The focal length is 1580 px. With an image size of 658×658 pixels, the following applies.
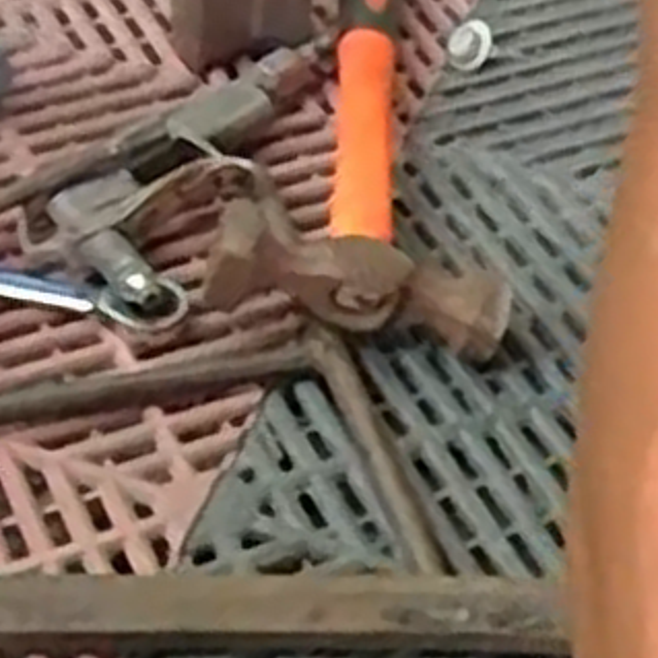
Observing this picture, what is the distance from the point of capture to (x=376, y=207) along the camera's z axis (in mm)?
542

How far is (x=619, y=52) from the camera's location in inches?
26.34

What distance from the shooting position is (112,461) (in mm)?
492

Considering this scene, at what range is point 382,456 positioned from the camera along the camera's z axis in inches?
18.89

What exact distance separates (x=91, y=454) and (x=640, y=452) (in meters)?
0.253

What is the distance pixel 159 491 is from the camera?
1.586 ft

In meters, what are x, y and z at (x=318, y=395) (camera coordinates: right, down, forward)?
(-0.003, 0.021, 0.512)

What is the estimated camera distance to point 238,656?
44.2 centimetres

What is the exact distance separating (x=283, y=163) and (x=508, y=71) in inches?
4.45

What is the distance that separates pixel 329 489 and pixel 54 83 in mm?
235

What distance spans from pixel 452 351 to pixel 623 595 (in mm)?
258

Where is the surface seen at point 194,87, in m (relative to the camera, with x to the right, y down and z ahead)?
(-0.053, -0.096, 0.626)

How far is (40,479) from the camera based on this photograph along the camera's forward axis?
1.633 ft

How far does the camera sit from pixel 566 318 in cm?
55.4

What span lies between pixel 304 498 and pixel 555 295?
5.25 inches

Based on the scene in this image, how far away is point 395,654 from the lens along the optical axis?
0.446 metres

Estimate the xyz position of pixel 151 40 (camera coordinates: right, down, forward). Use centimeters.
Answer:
(-7.4, -12.0, 65.4)

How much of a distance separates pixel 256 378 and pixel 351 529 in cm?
6.5
